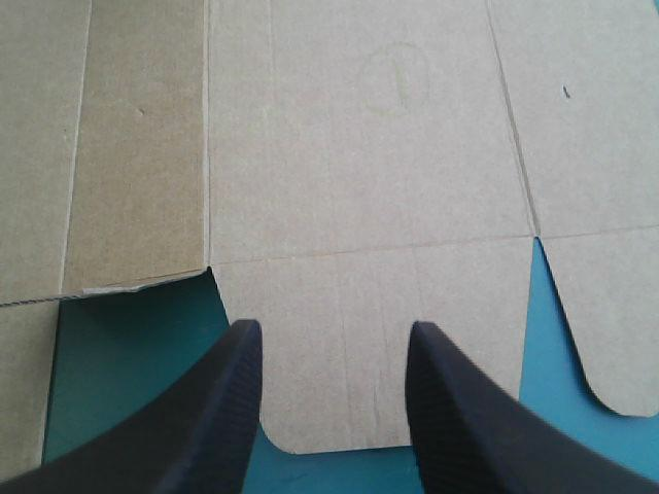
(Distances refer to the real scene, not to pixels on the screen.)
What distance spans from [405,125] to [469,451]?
25.7 centimetres

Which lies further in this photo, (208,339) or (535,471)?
(208,339)

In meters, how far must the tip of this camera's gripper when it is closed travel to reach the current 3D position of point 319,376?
0.15

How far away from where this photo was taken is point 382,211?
0.29 m

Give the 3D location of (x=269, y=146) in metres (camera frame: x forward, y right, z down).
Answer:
(0.320, -0.037, -0.048)

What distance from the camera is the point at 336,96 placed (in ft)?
1.08

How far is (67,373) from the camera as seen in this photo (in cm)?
28.3

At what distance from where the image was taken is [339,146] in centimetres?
31.4

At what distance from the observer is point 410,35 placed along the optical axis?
1.103 ft

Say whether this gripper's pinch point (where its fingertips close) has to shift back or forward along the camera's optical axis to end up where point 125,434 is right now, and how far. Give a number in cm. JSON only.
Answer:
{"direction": "back", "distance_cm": 5.0}

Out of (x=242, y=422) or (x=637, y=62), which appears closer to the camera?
(x=242, y=422)

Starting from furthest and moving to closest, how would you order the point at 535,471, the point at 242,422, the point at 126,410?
the point at 126,410, the point at 242,422, the point at 535,471

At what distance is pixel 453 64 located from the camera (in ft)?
1.06

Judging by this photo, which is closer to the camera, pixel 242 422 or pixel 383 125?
pixel 242 422

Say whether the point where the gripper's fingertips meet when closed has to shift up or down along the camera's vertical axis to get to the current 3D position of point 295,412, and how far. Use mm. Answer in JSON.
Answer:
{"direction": "down", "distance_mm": 65}

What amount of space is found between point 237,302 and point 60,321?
104 millimetres

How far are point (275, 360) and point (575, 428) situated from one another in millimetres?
150

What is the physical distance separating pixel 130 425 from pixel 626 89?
32.4cm

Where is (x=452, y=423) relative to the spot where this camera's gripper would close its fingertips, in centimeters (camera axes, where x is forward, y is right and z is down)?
(-3.7, 1.9, 0.1)

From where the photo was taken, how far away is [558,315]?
26.4 centimetres

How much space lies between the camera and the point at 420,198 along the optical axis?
11.61 inches

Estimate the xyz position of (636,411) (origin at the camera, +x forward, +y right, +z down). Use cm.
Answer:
(24.1, 14.5, 8.8)

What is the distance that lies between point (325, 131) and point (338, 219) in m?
0.06

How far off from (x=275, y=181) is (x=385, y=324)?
4.27 inches

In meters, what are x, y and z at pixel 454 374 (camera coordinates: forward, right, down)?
(0.093, 0.023, 0.028)

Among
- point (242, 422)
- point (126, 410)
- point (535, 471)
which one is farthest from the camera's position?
point (126, 410)

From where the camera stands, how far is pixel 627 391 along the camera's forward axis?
0.24 m
